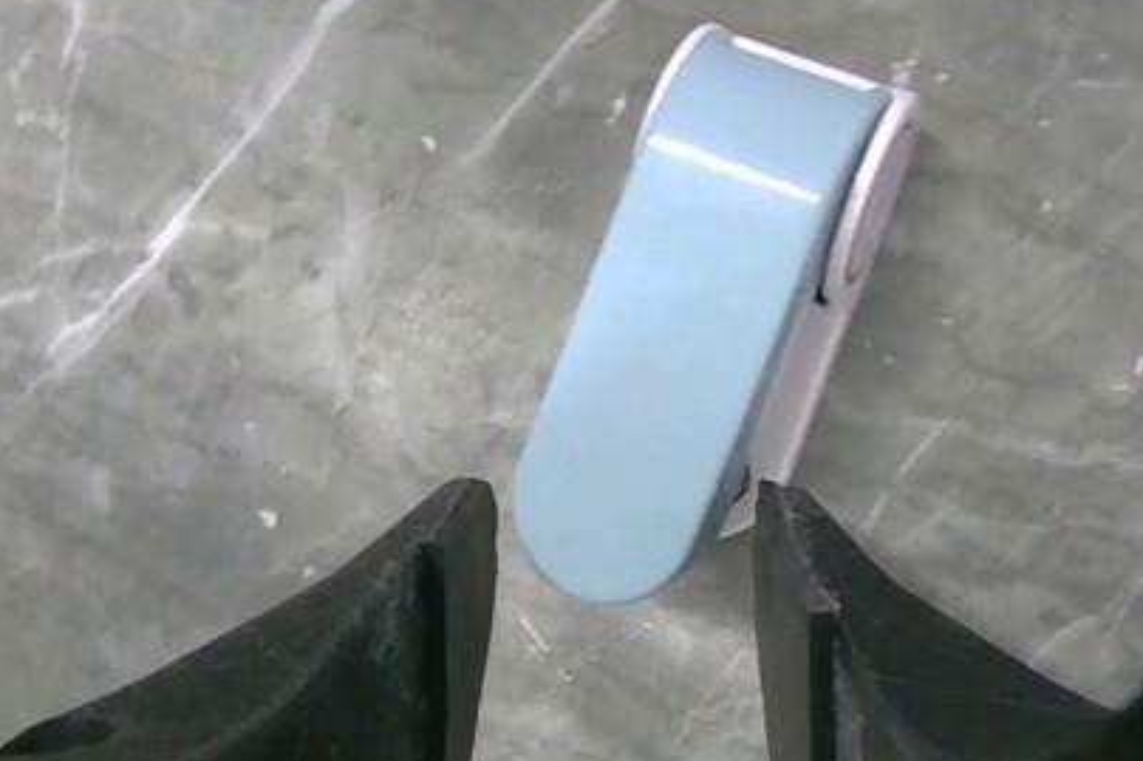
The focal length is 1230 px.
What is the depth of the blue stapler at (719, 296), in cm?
13.5
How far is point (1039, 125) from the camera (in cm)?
15.0
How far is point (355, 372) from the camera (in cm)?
18.9
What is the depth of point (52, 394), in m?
0.209
